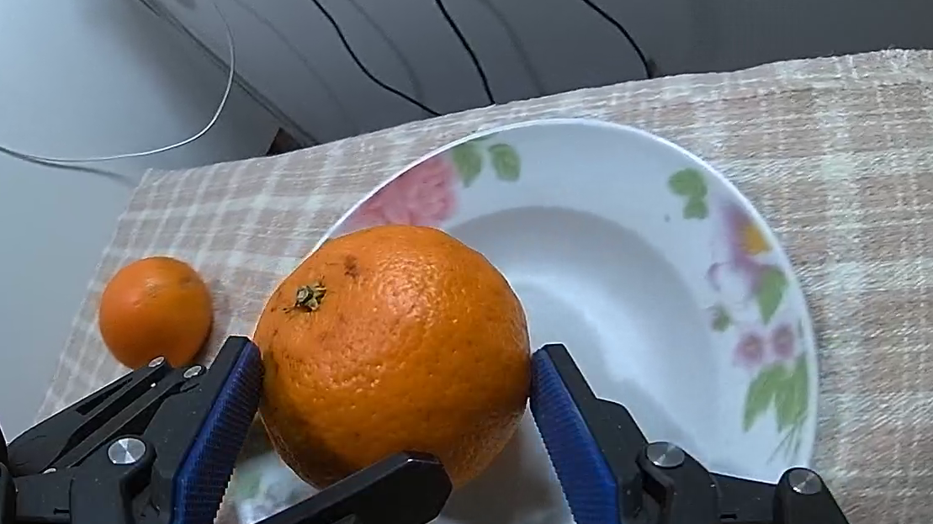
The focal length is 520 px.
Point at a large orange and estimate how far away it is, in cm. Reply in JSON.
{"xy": [393, 341], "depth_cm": 10.3}
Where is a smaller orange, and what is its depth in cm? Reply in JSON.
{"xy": [155, 311], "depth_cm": 24.6}
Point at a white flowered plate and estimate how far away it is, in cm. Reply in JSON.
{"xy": [631, 254], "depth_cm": 13.6}
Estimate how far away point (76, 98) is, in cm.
45.7
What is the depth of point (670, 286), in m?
0.12
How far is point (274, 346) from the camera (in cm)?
11.5
